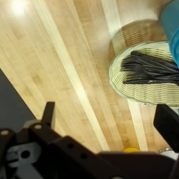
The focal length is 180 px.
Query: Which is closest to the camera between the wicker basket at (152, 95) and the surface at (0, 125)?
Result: The wicker basket at (152, 95) is closest.
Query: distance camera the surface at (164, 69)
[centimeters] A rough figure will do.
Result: It's 42cm away.
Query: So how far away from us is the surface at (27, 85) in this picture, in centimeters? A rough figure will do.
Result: Roughly 51cm from the viewpoint.
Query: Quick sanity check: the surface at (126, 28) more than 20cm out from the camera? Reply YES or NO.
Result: YES.
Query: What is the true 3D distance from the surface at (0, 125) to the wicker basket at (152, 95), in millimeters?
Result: Around 2427mm.
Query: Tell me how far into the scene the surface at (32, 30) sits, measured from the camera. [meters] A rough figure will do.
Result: The surface at (32, 30) sits about 0.41m away.
